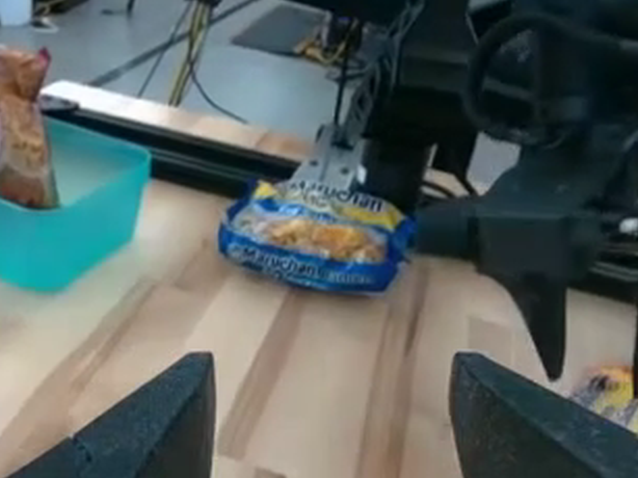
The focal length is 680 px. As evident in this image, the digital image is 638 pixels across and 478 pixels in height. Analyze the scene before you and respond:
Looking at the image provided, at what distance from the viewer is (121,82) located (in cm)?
324.9

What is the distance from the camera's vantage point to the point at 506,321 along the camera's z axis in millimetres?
497

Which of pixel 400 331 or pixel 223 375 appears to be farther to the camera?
pixel 400 331

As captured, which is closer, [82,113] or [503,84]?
[503,84]

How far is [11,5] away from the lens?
12.055 feet

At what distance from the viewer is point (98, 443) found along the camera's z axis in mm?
71

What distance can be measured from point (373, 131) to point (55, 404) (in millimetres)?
326

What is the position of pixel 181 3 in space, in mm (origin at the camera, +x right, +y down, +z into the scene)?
(-959, -1636, 4678)

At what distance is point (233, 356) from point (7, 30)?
3.806m

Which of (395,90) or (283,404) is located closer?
(283,404)

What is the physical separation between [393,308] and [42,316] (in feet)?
0.781

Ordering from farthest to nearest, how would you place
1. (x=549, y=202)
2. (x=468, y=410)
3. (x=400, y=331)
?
1. (x=400, y=331)
2. (x=549, y=202)
3. (x=468, y=410)

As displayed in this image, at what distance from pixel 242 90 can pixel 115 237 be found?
10.014 ft

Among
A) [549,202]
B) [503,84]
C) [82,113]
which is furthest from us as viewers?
[82,113]

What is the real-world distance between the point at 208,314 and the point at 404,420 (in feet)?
0.471

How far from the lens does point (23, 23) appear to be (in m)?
3.736

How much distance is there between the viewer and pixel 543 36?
328mm

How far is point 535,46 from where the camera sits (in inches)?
13.16

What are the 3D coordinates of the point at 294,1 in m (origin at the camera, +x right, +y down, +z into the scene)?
(-0.039, -0.355, 1.018)

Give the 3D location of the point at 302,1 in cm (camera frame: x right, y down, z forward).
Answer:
(-2.7, -35.3, 101.5)

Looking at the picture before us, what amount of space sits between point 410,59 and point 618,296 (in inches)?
9.87

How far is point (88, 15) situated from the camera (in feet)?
13.398

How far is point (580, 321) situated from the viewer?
0.517 metres
